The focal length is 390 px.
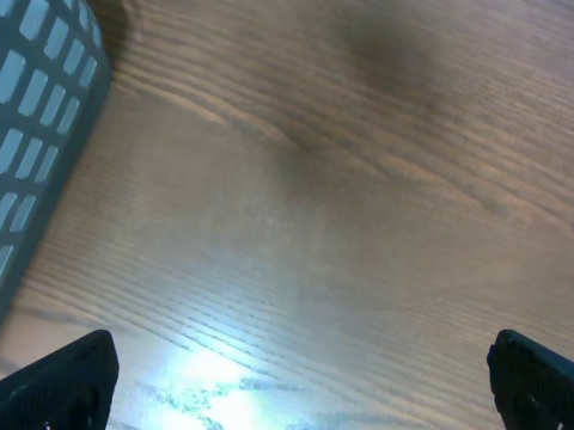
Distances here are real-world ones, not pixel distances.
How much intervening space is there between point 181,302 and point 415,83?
0.878 feet

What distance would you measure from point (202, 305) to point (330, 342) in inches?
4.20

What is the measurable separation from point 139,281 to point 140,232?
0.129 ft

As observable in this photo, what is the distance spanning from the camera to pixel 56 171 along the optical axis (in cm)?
28.9

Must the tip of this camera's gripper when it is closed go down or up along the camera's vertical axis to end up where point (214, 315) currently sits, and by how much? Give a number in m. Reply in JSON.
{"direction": "down", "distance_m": 0.047}

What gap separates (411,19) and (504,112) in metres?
0.113

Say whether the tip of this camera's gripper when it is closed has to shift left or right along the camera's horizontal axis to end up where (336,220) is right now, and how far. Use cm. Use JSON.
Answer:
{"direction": "right", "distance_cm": 3.9}

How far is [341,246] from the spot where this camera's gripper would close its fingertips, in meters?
0.226

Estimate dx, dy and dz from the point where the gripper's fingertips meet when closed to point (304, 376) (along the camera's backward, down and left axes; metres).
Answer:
(-0.213, 0.095, -0.012)

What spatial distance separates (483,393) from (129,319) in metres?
0.291

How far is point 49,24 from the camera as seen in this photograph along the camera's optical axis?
0.217 metres

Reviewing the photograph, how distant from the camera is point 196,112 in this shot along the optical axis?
0.326m

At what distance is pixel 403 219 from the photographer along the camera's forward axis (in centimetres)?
31.8

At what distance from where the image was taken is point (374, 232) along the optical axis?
0.318m

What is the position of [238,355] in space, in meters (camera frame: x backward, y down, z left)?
(-0.310, 0.112, 0.038)

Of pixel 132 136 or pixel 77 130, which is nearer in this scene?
pixel 77 130

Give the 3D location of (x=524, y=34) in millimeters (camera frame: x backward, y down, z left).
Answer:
(-332, -159, -209)

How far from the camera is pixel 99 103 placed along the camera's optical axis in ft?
1.054

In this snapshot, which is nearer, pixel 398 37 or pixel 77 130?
pixel 77 130

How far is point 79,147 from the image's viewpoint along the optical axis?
316 millimetres

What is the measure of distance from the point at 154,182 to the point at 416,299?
234mm

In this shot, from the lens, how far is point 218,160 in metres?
0.322

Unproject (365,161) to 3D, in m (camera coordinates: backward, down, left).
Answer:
(-0.322, -0.044, -0.065)

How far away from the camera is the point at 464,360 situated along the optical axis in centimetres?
30.9
